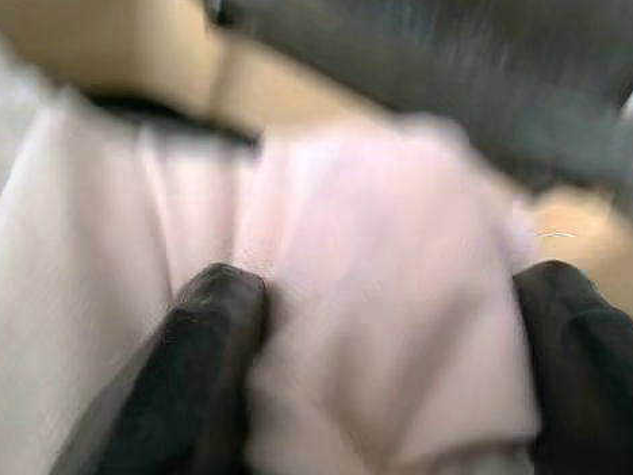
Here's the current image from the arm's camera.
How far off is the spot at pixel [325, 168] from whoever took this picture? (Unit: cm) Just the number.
10.5
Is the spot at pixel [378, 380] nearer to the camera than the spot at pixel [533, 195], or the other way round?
spot at pixel [378, 380]
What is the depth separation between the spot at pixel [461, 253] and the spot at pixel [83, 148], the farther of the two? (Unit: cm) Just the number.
3.1
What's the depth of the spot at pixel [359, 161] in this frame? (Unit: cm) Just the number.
10.2
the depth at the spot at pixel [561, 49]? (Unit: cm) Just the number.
35.7
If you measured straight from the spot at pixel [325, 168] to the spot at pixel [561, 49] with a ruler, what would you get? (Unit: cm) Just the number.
32.0
